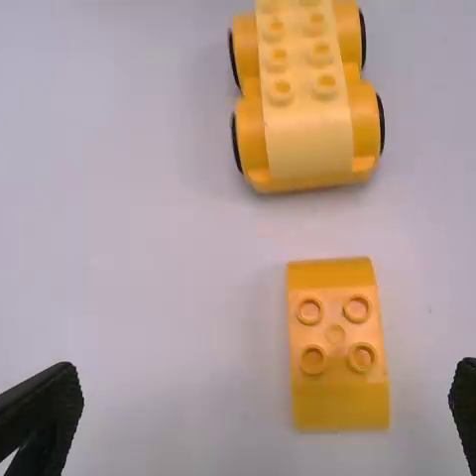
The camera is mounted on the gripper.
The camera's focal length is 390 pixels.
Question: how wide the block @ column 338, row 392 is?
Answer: 1.2 in

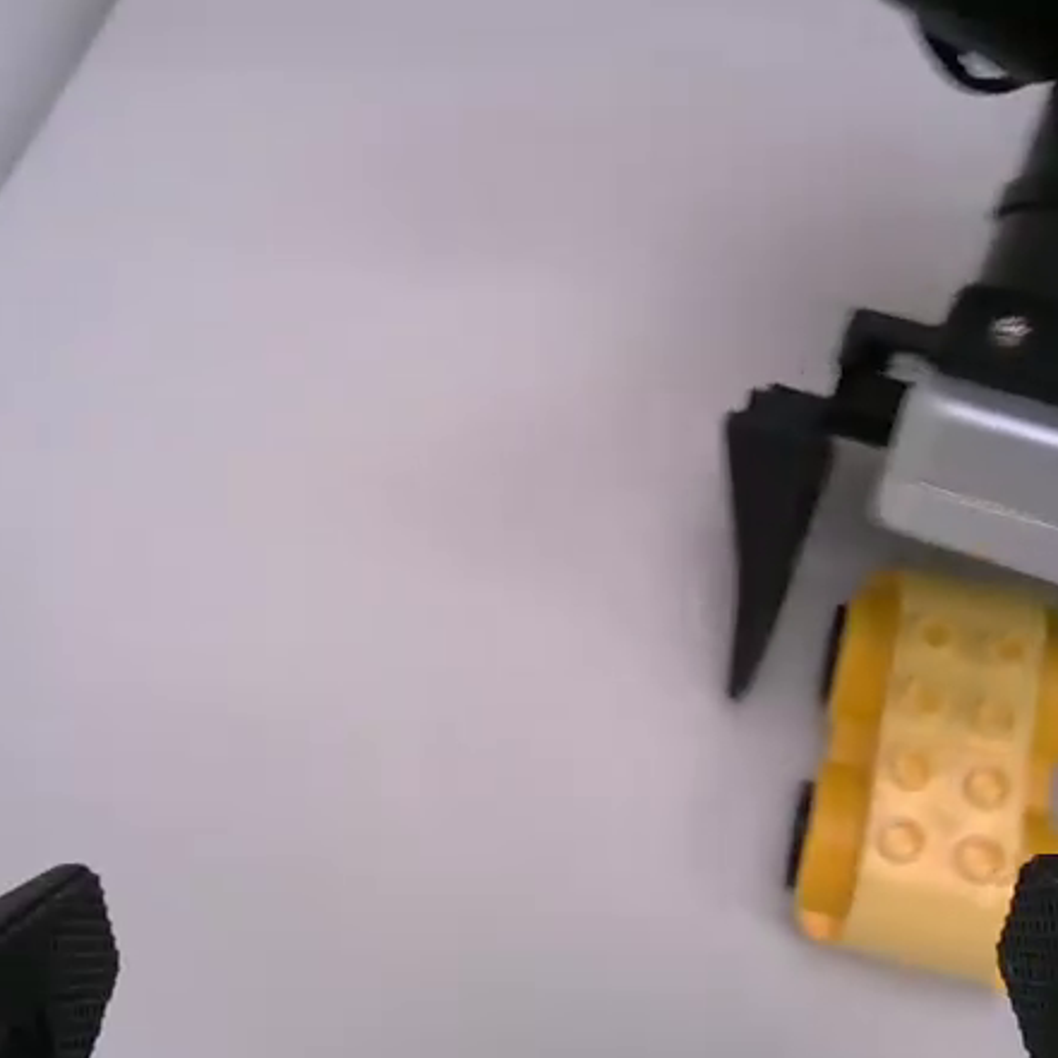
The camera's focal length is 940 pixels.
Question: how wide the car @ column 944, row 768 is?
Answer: 2.1 in

